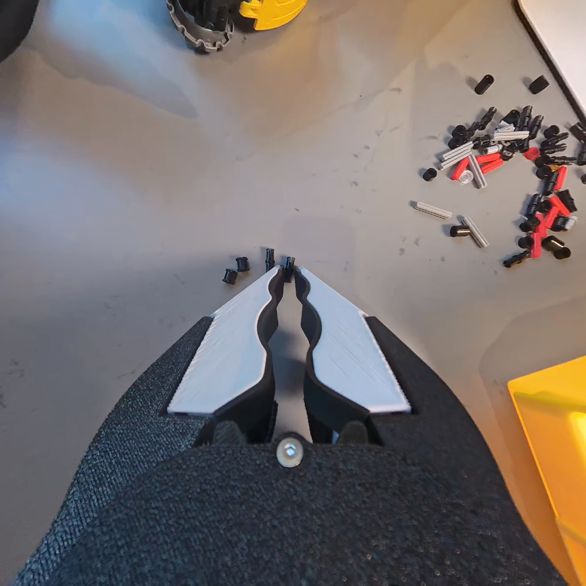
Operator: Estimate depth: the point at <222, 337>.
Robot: 8.6 centimeters or so.
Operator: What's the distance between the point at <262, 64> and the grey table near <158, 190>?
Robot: Around 11.4 centimeters.
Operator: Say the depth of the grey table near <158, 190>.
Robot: About 15.9 centimeters from the camera.
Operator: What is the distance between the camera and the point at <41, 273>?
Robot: Roughly 15.0 centimeters.
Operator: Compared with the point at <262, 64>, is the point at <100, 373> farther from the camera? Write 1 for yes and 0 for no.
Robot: 0
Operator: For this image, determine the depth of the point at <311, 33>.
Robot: About 17.5 centimeters from the camera.
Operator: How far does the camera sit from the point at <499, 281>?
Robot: The point at <499, 281> sits about 16.0 centimeters away.
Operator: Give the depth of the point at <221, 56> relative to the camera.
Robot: It's 17.0 centimeters away.
